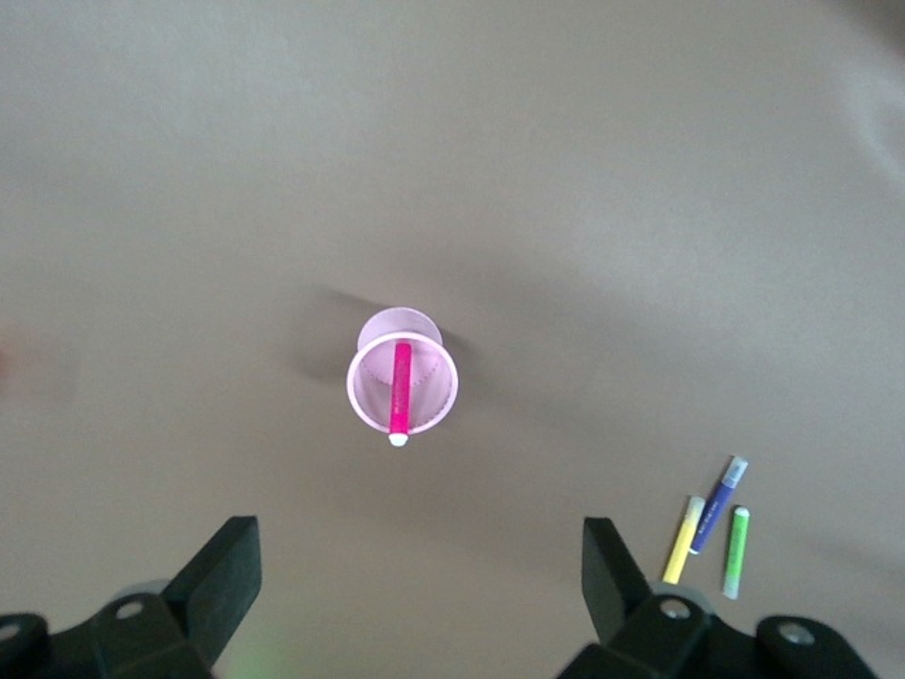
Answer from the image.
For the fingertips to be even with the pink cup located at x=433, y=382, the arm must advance 36.5 centimeters.
